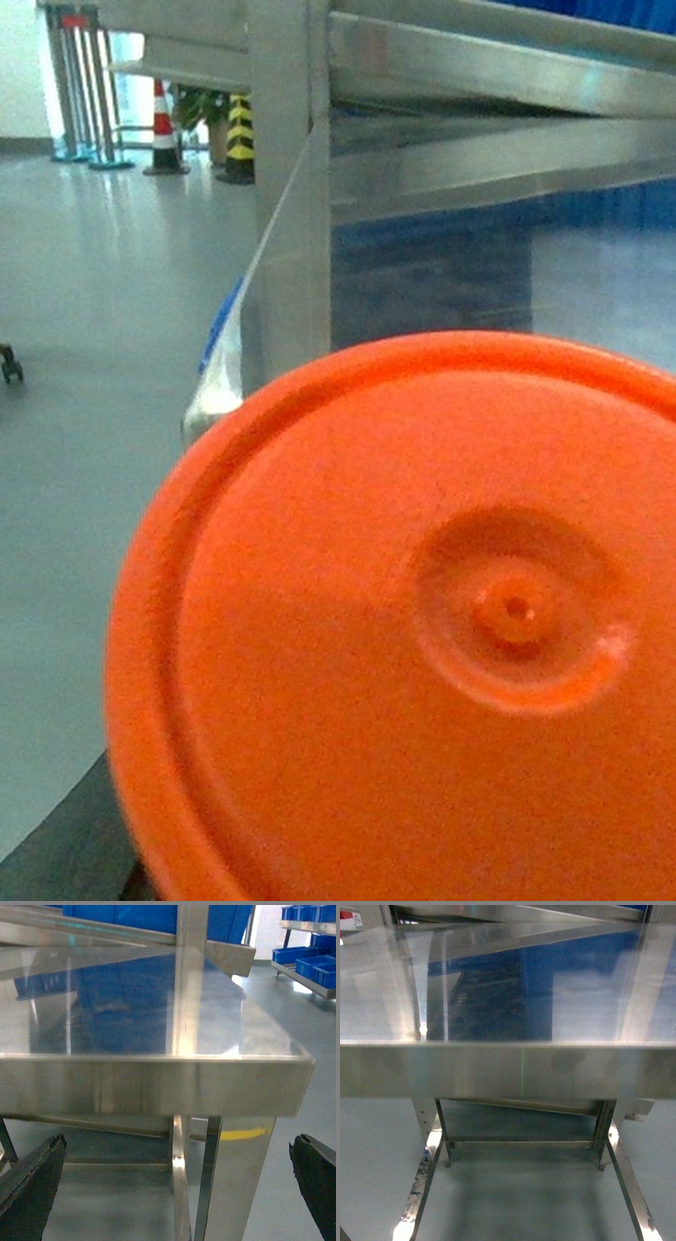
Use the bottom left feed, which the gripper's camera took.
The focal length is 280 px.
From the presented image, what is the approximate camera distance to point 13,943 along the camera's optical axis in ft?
2.153

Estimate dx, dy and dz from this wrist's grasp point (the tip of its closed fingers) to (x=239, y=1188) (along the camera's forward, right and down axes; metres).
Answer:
(0.121, 0.053, 0.066)

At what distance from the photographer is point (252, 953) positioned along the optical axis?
716mm

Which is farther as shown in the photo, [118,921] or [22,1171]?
[118,921]

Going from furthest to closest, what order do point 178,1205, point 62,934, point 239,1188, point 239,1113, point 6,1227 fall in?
1. point 178,1205
2. point 62,934
3. point 239,1188
4. point 239,1113
5. point 6,1227

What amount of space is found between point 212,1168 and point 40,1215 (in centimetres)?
15.4

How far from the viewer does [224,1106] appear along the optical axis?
182mm

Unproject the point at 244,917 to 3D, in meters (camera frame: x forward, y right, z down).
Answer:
(0.704, 0.187, -0.381)

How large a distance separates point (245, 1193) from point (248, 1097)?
0.094m

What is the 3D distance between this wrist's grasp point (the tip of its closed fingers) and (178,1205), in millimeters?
747

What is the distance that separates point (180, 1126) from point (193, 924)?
551 millimetres

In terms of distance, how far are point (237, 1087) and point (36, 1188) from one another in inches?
5.08

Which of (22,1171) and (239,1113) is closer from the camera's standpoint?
(22,1171)

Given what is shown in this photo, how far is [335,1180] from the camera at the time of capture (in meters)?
0.080

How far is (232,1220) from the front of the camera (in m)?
0.239

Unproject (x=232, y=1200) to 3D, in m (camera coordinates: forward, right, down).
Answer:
(0.227, 0.052, 0.103)

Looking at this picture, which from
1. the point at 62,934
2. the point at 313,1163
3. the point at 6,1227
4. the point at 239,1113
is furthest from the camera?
the point at 62,934

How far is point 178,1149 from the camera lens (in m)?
0.876

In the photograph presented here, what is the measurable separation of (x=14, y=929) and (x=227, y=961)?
524mm

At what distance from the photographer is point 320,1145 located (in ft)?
0.291

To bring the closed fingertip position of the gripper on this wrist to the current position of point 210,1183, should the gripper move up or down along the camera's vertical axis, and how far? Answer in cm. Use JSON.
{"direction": "down", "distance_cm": 6.2}

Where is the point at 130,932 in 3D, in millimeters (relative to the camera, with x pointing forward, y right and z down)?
(680, -91, -341)

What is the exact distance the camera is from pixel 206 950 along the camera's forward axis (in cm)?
70.7

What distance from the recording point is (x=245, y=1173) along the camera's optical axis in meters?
0.215

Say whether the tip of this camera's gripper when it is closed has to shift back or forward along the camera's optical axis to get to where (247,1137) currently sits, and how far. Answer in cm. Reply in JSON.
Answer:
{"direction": "forward", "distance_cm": 10.1}

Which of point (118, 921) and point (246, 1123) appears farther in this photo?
point (118, 921)

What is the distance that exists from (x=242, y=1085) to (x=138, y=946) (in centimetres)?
60.4
